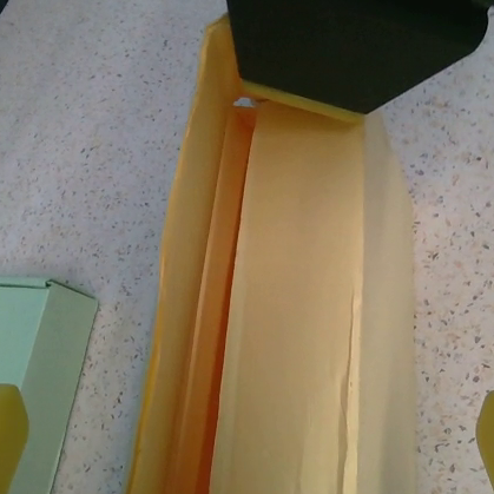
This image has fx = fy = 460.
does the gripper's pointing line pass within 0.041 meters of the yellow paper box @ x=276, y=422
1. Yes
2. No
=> 1
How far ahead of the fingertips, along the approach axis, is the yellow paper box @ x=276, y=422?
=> 0.5 inches.
